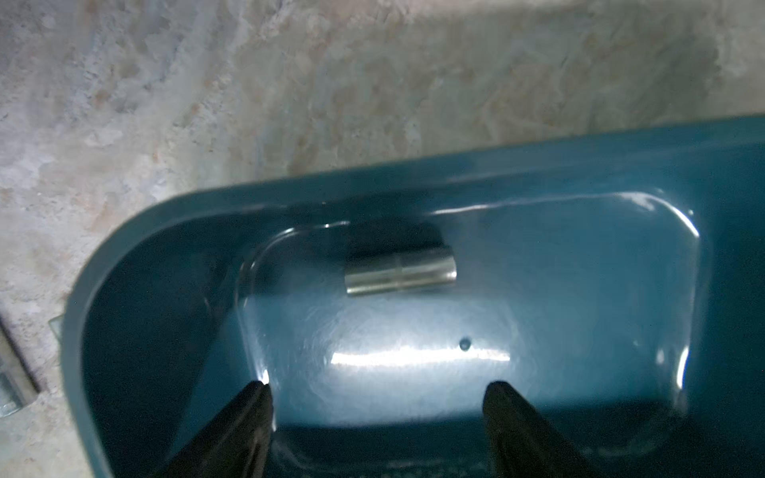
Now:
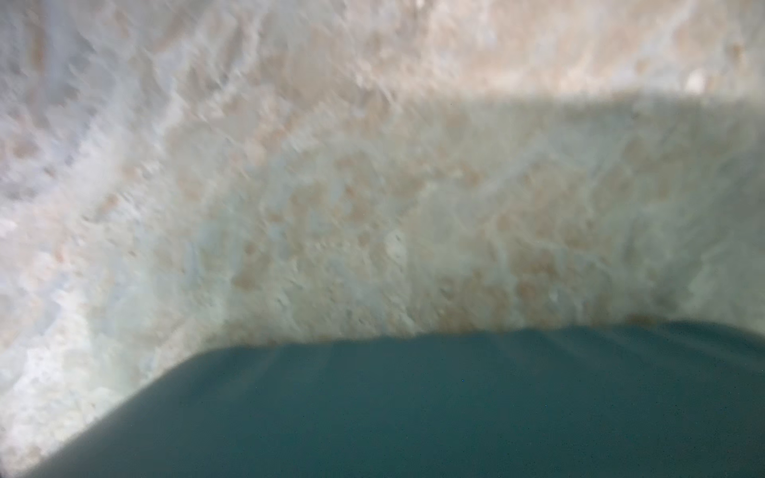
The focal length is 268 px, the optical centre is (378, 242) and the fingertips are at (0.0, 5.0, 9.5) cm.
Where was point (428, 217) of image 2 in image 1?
[437, 107]
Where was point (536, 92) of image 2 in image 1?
[514, 1]
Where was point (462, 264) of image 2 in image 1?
[464, 144]
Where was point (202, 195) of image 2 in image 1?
[264, 100]
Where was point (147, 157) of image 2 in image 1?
[222, 71]
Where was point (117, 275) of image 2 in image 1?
[199, 170]
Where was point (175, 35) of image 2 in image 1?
out of view
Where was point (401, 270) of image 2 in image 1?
[417, 152]
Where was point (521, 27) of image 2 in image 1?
out of view
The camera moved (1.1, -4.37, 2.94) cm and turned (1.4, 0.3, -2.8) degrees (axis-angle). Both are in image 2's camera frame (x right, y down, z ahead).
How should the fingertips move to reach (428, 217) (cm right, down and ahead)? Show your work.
Same point in image 1: (437, 107)
Lens distortion: small, but non-square pixels can throw off triangulation
Depth ≈ 9.0 cm
Right of the camera = (x - centre x) * depth / focal length = (428 - 378) * 9.0 / 268 = 1.7 cm
Down from the camera = (y - centre y) * depth / focal length = (217 - 242) * 9.0 / 268 = -0.8 cm
From the fingertips = (right, down, depth) - fingertips = (1.7, -0.8, 9.0) - (0.0, 5.0, 9.5) = (1.7, -5.8, -0.5) cm
Between the fingers? no
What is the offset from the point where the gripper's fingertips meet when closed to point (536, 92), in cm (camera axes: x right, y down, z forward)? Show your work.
Same point in image 1: (514, 1)
Lens distortion: small, but non-square pixels can throw off triangulation
Depth ≈ 8.4 cm
Right of the camera ≈ 5.0 cm
Down from the camera ≈ -4.4 cm
From the fingertips = (right, down, depth) - fingertips = (5.0, -4.4, 8.4) - (0.0, 5.0, 9.5) = (5.0, -9.4, -1.1) cm
Between the fingers? no
